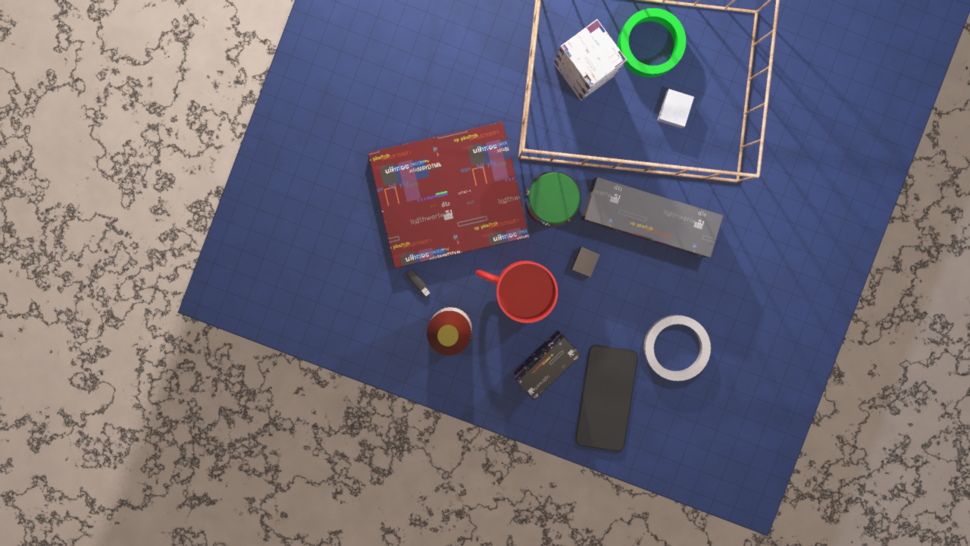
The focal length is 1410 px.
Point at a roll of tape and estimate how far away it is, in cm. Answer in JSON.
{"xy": [666, 22], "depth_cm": 217.1}
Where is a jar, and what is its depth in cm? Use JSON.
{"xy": [552, 199], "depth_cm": 209.4}
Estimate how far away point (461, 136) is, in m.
2.186
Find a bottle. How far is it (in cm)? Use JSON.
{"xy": [449, 331], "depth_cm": 202.9}
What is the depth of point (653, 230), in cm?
213.3
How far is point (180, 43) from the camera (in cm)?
280.8
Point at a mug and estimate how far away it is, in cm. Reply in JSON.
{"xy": [524, 290], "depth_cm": 220.9}
